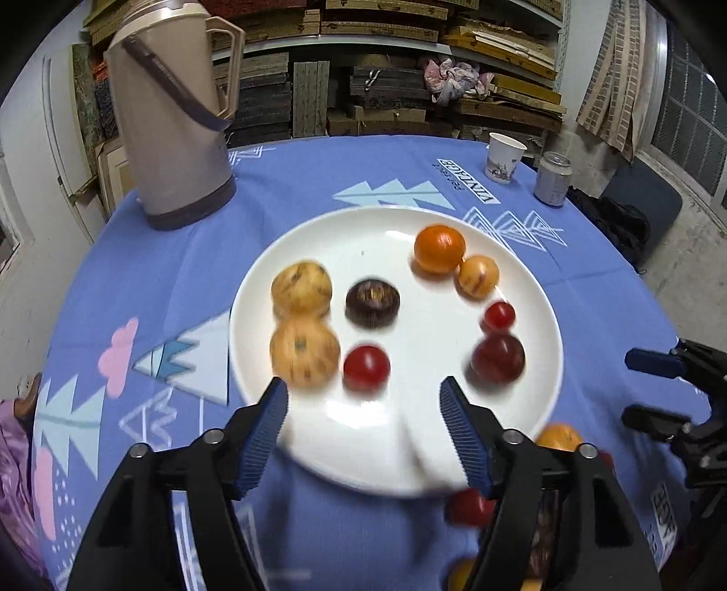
Q: Checking: how far is the point at column 410, row 385 from the plate @ column 318, row 455 (mm)? Write numbers in words.
A: eighty-three millimetres
Q: The point at column 410, row 385 or the plate @ column 318, row 455: which one is farther away from the camera?
A: the point at column 410, row 385
Q: Quick one: the point at column 459, row 278 or the point at column 314, row 164, which is farther out from the camera?
A: the point at column 314, row 164
Q: whats closer to the camera the point at column 301, row 373 or the point at column 308, row 237
A: the point at column 301, row 373
Q: Estimate how far from the lens the point at column 272, row 195 is. (in mm) Write numbers in words.
A: three hundred sixty-two millimetres
Q: The point at column 145, row 417 — depth (mm)? Write numbers in words.
A: one hundred sixty-one millimetres
